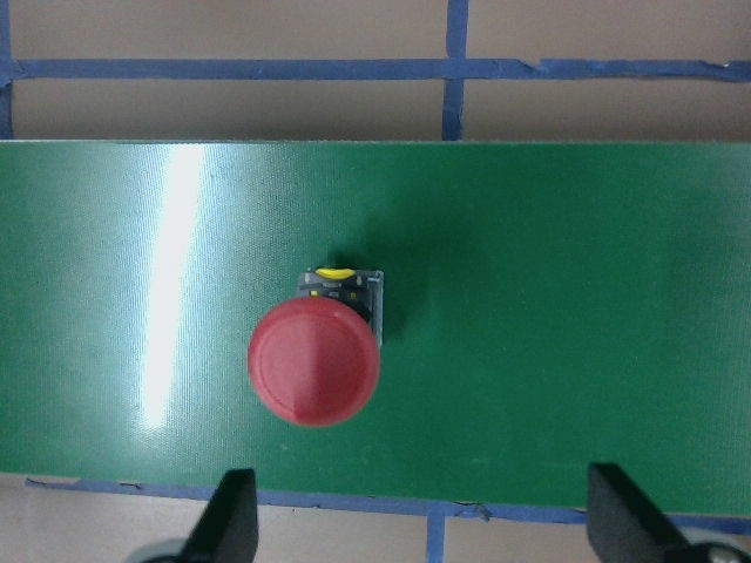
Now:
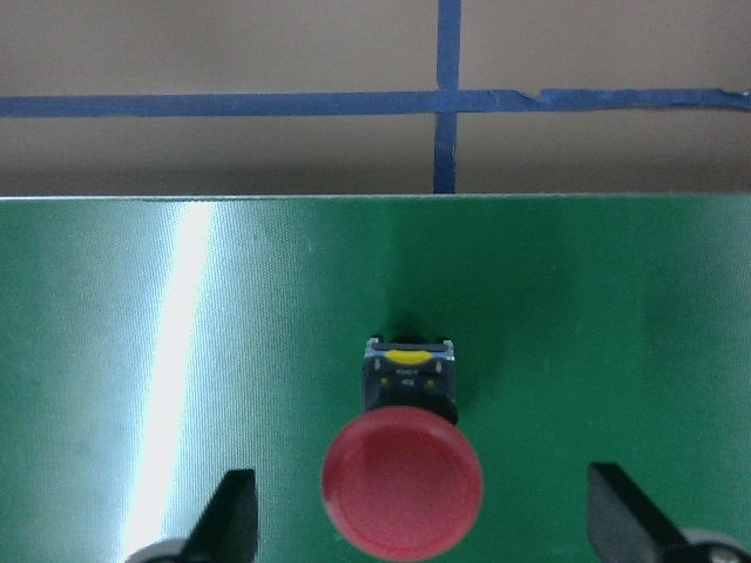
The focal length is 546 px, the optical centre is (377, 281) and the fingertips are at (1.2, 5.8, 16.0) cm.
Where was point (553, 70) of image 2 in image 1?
[552, 42]
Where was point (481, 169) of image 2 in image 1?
[485, 130]
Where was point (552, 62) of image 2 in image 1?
[551, 34]
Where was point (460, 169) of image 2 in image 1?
[466, 131]
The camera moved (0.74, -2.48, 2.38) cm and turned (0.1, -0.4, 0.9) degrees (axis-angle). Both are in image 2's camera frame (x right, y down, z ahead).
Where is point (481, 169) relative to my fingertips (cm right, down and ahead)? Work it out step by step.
Match in image 1: (485, 130)
Lens distortion: small
With the camera's turn undone = (485, 130) rotated by (-0.1, 0.4, -0.9) degrees = (487, 129)
Parallax in y = 129 - 169 = -40 px
Pixels from centre = 129 - 281 = -152 px
Depth = (focal length · move down - pixels from centre · move ahead) / parallax = (546 · (-2.48) - (-152) · 2.38) / (-40) = (-1354.08 - (-361.76)) / (-40) = -992.32 / (-40) = 24.8 cm
Right of the camera = (x - centre x) · depth / focal length = (481 - 377) · 24.8 / 546 = 4.7 cm
Down from the camera = (y - centre y) · depth / focal length = (169 - 281) · 24.8 / 546 = -5.1 cm
Offset = (right, down, depth) - fingertips = (4.7, -5.1, 24.8) - (1.2, 5.8, 16.0) = (3.5, -10.9, 8.8) cm
Between the fingers? no
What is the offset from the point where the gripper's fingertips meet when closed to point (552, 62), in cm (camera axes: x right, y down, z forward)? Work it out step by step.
Match in image 1: (551, 34)
Lens distortion: small
With the camera's turn undone = (551, 34) rotated by (-0.1, 0.4, -0.9) degrees = (551, 32)
Parallax in y = 32 - 62 = -30 px
Pixels from centre = 32 - 281 = -249 px
Depth = (focal length · move down - pixels from centre · move ahead) / parallax = (546 · (-2.48) - (-249) · 2.38) / (-30) = (-1354.08 - (-592.62)) / (-30) = -761.46 / (-30) = 25.4 cm
Right of the camera = (x - centre x) · depth / focal length = (552 - 377) · 25.4 / 546 = 8.1 cm
Down from the camera = (y - centre y) · depth / focal length = (62 - 281) · 25.4 / 546 = -10.2 cm
Offset = (right, down, depth) - fingertips = (8.1, -10.2, 25.4) - (1.2, 5.8, 16.0) = (6.9, -16.0, 9.4) cm
Between the fingers? no
